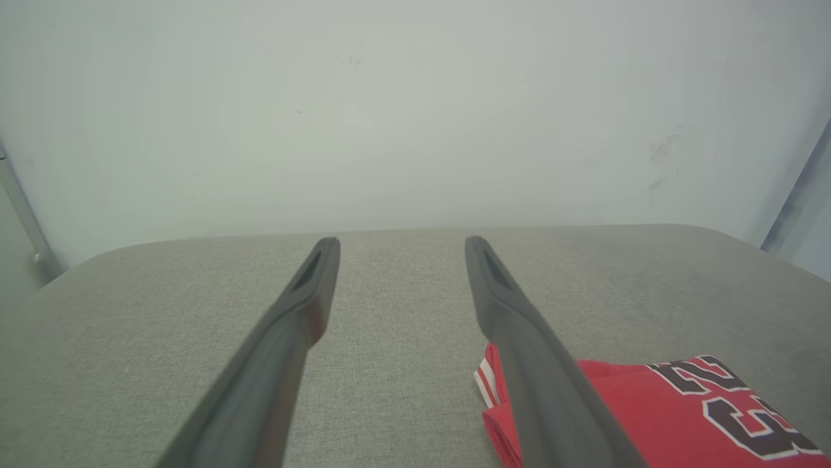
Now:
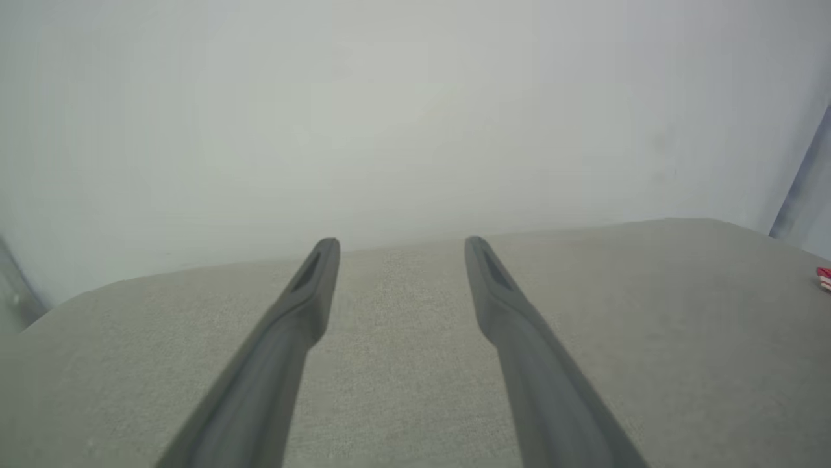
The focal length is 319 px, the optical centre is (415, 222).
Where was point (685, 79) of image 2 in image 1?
[685, 86]
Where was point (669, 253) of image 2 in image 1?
[658, 249]
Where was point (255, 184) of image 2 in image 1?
[264, 166]
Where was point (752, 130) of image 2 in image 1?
[748, 140]
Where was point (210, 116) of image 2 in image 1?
[224, 97]
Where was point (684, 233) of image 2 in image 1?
[675, 233]
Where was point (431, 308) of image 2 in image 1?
[430, 285]
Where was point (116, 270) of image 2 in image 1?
[123, 243]
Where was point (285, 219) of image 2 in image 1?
[291, 201]
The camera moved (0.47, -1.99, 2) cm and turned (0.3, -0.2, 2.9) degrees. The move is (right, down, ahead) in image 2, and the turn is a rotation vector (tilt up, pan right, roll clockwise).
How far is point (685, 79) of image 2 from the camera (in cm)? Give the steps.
In image 1: (685, 86)
Lens distortion: too large to triangulate
Depth by eye ≈ 67.4 cm
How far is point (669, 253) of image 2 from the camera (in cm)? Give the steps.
In image 1: (658, 249)
Lens distortion: small
Corrected for the turn = (658, 249) rotated by (-0.3, 0.2, -2.9) degrees = (661, 238)
Disparity in y = 238 - 253 = -15 px
Pixels from centre = 238 - 222 = 16 px
Depth = (focal length * move down - pixels from centre * move ahead) / disparity = (319 * (-1.99) - 16 * 2) / (-15) = (-634.81 - 32) / (-15) = -666.81 / (-15) = 44.5 cm
